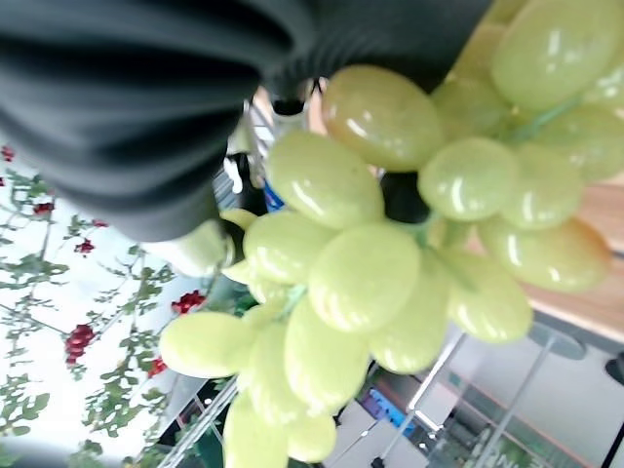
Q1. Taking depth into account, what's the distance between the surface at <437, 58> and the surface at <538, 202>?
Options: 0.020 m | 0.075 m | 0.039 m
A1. 0.039 m

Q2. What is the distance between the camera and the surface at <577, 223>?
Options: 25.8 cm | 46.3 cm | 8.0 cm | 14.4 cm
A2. 8.0 cm

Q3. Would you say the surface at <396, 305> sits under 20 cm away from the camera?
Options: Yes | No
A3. Yes

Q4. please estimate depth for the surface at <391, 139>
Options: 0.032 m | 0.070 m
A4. 0.070 m

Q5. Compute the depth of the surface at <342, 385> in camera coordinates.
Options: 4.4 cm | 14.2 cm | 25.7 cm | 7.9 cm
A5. 7.9 cm

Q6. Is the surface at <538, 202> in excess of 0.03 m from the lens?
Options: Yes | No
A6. Yes

